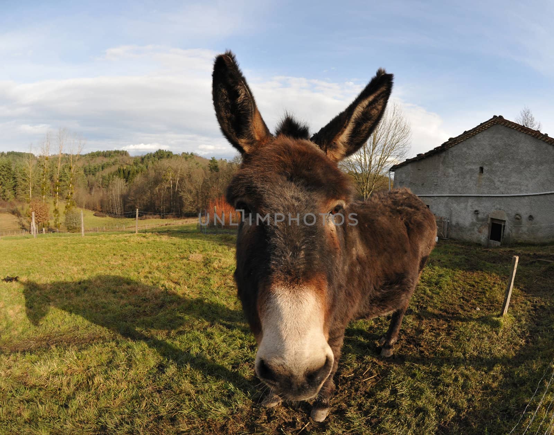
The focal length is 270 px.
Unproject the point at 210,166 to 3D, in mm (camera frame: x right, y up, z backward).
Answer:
(-12374, 9595, -50438)

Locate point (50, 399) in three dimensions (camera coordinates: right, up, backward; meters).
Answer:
(-3.22, -2.59, -3.85)

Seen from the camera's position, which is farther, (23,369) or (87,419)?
(23,369)

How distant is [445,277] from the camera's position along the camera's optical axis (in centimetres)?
895

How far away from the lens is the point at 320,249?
2166 millimetres

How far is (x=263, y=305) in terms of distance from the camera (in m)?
1.96

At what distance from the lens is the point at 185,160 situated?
3120 inches

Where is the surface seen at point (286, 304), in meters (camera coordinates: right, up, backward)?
(0.06, -0.58, -1.80)

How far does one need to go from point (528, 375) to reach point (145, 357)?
639 cm

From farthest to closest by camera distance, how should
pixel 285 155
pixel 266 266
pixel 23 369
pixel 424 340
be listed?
pixel 424 340
pixel 23 369
pixel 285 155
pixel 266 266

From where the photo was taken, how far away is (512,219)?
15.7 metres

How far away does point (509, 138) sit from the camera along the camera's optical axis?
51.2ft

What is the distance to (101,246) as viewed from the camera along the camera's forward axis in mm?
14805

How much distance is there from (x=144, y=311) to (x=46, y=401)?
10.7 ft

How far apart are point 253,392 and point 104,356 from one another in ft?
9.33

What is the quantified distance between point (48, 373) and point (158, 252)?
9.31 meters

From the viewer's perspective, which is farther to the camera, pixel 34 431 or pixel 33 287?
pixel 33 287

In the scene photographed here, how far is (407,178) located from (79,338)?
20.2m

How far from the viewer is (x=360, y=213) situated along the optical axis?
179 inches

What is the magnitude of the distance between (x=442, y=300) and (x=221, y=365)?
6.10 meters

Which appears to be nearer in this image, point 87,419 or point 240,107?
point 240,107

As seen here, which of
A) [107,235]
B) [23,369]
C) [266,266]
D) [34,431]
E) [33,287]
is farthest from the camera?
[107,235]

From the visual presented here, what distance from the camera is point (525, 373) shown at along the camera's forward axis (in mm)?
4387
